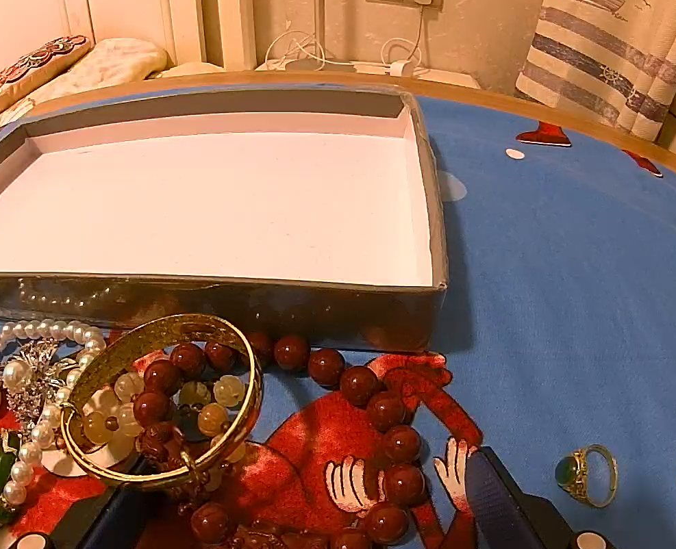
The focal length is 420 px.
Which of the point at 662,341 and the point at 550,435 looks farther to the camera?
the point at 662,341

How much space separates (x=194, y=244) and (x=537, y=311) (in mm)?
149

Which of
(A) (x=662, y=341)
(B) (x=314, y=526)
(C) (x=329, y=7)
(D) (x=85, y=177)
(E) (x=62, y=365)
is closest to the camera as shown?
(B) (x=314, y=526)

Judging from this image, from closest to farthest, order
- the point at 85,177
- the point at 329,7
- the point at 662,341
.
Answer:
1. the point at 662,341
2. the point at 85,177
3. the point at 329,7

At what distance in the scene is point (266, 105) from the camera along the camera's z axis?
0.827 feet

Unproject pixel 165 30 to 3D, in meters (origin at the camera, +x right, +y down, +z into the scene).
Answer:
(-0.420, -0.650, 0.892)

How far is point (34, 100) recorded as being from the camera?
0.648 metres

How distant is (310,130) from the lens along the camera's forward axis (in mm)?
258

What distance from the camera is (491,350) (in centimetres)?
14.5

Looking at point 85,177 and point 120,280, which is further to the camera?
point 85,177

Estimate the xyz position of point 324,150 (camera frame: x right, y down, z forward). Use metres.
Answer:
(-0.007, -0.073, 0.243)

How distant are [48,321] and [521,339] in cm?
18.5

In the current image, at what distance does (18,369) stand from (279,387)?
93 millimetres

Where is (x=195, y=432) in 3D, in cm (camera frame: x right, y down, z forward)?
(-4.1, 4.4, 11.0)

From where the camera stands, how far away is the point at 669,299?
0.172 meters

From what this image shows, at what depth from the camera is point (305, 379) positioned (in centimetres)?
13.4

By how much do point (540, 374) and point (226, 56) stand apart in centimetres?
104.7

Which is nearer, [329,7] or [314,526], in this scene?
[314,526]

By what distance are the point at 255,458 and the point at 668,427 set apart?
0.510ft

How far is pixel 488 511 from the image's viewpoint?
0.088 meters

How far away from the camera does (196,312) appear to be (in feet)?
0.435

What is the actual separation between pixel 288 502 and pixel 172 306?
7.3 cm

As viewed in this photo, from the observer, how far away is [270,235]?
18.4 cm
